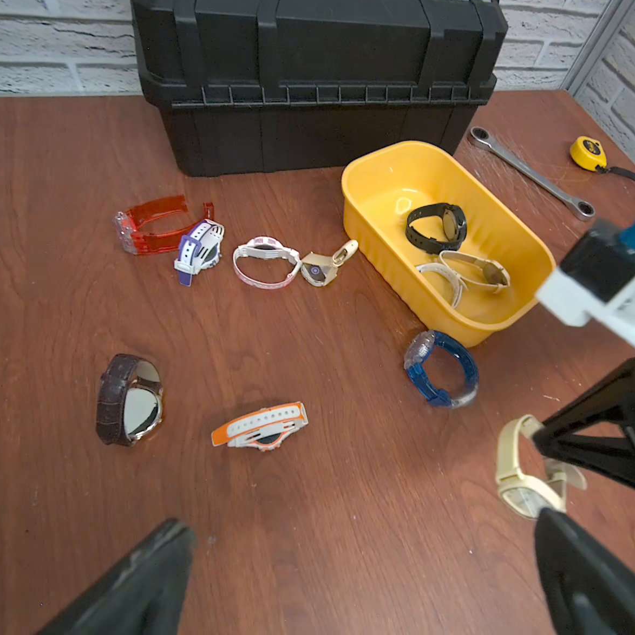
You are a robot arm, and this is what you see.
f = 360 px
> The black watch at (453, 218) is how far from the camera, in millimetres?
Its depth is about 448 millimetres.
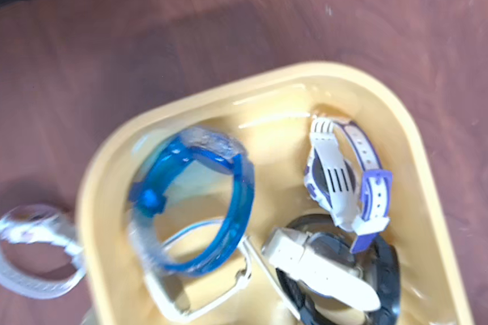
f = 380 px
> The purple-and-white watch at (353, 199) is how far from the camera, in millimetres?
Its depth is about 210 millimetres.
